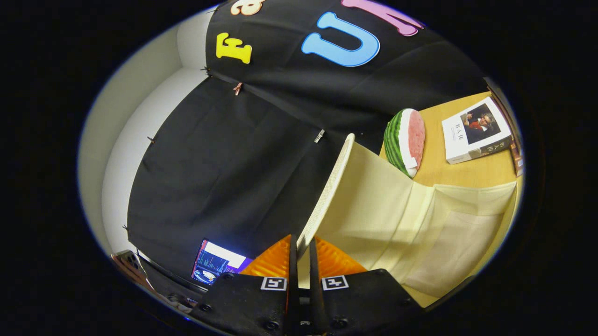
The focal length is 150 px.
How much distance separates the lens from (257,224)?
2.937 feet

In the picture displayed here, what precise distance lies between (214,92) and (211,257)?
143.3 centimetres

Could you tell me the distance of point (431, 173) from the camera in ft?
1.22

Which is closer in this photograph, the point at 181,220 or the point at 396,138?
the point at 396,138

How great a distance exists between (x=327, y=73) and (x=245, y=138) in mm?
694

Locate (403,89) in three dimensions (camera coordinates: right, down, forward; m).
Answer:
(0.448, -0.433, 0.471)

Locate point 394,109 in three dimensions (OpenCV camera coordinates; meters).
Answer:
(0.461, -0.374, 0.613)

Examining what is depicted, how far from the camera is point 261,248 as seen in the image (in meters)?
0.87

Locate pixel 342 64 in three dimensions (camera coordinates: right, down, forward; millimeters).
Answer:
(182, -581, 509)

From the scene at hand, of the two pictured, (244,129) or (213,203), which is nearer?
(213,203)

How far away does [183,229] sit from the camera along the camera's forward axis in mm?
777

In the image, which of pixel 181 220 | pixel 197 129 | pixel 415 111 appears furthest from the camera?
pixel 197 129

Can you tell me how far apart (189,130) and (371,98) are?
1.25 m

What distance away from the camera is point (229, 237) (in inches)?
33.23

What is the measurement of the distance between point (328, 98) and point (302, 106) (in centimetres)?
23.0

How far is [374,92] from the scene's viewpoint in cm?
58.3

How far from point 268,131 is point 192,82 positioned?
1110 millimetres

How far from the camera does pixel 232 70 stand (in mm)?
805

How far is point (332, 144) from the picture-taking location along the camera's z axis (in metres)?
1.04

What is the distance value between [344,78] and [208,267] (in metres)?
1.44

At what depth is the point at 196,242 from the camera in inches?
30.92

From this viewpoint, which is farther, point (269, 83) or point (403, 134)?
point (269, 83)

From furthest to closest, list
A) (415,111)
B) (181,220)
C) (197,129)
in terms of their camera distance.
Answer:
(197,129) → (181,220) → (415,111)
